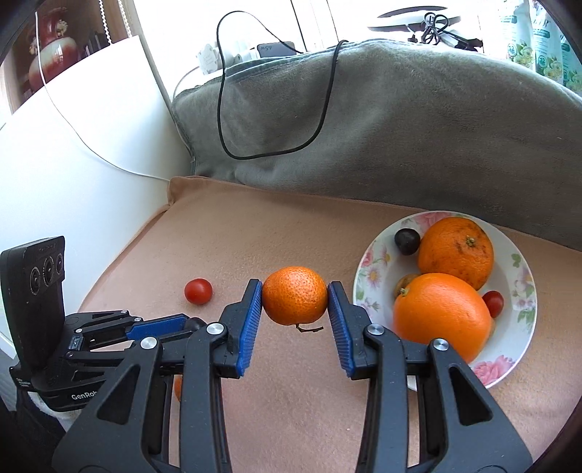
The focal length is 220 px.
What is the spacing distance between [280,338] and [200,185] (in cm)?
33.5

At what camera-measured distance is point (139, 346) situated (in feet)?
0.20

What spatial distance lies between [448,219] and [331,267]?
12.5 cm

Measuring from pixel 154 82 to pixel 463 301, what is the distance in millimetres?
553

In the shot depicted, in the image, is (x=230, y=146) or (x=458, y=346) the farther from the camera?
(x=230, y=146)

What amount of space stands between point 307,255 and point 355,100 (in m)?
0.17

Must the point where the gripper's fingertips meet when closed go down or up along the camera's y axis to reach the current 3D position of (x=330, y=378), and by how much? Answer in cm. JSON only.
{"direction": "down", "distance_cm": 8.2}

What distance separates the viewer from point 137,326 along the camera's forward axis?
0.14 metres

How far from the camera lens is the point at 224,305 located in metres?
0.23

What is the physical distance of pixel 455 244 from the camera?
137 mm

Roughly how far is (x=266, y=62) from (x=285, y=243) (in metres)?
0.22

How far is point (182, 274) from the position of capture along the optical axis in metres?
0.28

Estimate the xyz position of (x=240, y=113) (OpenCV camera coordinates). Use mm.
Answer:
(-66, -150, 256)

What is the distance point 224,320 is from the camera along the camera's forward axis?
0.09 m

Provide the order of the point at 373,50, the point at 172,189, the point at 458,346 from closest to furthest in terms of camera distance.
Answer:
1. the point at 458,346
2. the point at 373,50
3. the point at 172,189

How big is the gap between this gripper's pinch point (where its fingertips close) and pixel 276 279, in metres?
0.02

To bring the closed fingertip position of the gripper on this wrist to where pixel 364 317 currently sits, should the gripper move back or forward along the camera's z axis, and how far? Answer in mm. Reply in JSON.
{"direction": "back", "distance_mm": 41}

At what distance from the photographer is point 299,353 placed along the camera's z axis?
172 millimetres

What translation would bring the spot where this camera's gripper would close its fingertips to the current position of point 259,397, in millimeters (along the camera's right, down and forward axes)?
(-29, 104, 19)

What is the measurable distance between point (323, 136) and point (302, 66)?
0.272 ft

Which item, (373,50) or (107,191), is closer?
(373,50)

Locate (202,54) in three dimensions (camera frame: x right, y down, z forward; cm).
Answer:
(-14.9, -29.1, 26.2)

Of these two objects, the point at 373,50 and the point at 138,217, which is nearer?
the point at 373,50

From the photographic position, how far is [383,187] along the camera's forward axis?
0.23 meters

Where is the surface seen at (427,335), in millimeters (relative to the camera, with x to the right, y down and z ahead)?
(79, 62, 103)

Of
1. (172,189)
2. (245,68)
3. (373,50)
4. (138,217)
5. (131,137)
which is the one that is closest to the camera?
(373,50)

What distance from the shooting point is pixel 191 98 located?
0.31m
